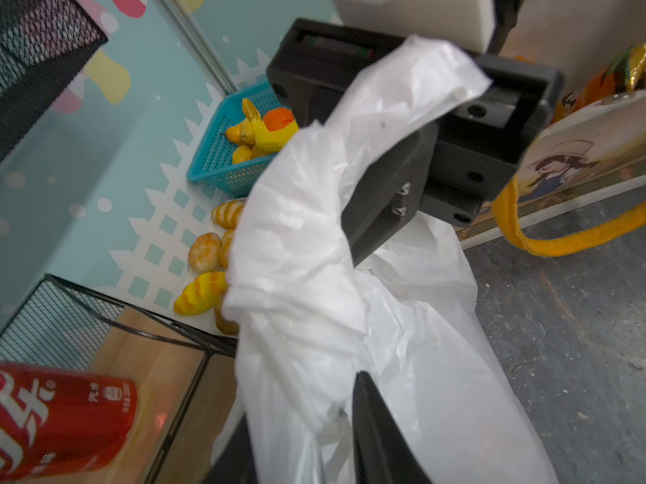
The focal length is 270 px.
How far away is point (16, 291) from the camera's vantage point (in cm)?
33.3

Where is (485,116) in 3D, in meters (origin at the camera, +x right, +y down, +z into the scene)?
(0.054, -0.039, 0.090)

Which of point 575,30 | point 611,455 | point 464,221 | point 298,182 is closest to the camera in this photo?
point 298,182

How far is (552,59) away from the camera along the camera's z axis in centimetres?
30.1

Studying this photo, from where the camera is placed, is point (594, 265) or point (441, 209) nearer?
point (441, 209)

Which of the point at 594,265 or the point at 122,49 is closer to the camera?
the point at 594,265

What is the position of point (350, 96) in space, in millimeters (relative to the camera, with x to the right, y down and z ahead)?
(7, -38, 74)

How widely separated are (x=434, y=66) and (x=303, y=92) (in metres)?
0.052

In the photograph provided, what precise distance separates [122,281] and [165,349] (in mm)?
253

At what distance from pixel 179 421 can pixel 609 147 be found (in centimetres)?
42.2

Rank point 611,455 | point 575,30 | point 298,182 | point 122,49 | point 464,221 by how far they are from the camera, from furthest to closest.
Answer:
1. point 122,49
2. point 575,30
3. point 611,455
4. point 464,221
5. point 298,182

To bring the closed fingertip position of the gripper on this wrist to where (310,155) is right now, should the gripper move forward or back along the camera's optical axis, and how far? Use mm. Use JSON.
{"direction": "back", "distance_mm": 26}

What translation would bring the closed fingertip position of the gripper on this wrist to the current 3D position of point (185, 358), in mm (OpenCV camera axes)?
(-126, 53, 156)

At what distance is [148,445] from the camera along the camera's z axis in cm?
22.5

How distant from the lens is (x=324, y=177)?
0.069 metres

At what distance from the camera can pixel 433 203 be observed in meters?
0.131

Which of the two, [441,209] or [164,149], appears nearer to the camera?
[441,209]

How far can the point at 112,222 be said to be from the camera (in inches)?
17.02

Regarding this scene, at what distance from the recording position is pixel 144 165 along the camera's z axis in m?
0.483

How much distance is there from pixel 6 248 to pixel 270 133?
1.212ft

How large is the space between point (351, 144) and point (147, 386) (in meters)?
0.290

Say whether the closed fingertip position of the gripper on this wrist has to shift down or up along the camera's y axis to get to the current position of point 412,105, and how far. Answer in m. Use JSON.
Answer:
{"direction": "up", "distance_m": 0.082}

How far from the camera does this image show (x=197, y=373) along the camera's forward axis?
24.3cm

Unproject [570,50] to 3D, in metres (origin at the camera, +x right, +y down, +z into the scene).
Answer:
(0.268, -0.195, 0.294)

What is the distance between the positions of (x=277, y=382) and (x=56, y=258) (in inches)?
18.56

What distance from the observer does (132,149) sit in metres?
0.466

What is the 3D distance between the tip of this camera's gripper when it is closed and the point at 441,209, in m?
0.094
